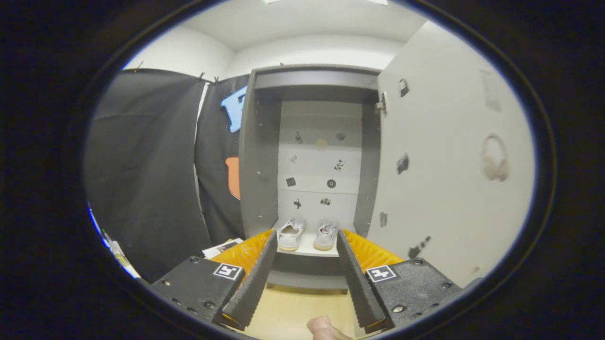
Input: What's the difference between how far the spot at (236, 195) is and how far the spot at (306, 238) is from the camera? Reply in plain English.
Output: Seen from the camera, the spot at (236, 195) lies further off than the spot at (306, 238) by about 37.5 centimetres.
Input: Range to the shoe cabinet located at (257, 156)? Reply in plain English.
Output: Seen from the camera, the shoe cabinet located at (257, 156) lies at a depth of 46.8 centimetres.
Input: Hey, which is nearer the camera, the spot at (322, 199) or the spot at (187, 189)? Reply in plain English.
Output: Measured from the camera, the closer of the spot at (322, 199) and the spot at (187, 189) is the spot at (322, 199).
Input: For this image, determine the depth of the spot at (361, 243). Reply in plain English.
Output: Measured from the camera, the spot at (361, 243) is 11.9 centimetres away.
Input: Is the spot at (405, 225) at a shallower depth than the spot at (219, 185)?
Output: yes
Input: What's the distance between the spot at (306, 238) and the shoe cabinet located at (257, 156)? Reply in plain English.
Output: Measured in 3D, the distance from the spot at (306, 238) to the shoe cabinet located at (257, 156) is 37.5 centimetres.
